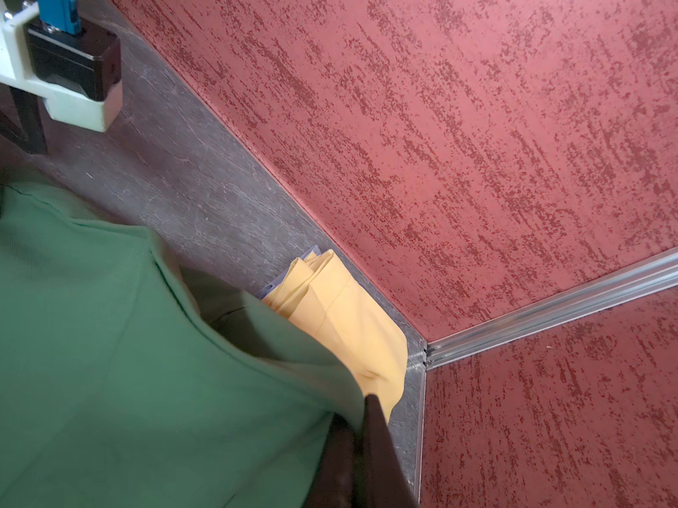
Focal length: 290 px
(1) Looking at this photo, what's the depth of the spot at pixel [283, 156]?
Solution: Roughly 49.8 cm.
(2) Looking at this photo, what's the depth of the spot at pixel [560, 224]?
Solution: Roughly 42.3 cm.
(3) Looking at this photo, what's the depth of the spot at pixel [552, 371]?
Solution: Roughly 44.3 cm.
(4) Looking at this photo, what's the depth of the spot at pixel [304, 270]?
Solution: Roughly 36.0 cm.
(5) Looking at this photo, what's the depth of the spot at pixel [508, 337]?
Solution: Roughly 53.1 cm.
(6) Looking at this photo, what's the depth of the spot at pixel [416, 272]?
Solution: Roughly 54.4 cm.
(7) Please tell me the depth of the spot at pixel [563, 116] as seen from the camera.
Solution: Roughly 35.0 cm.
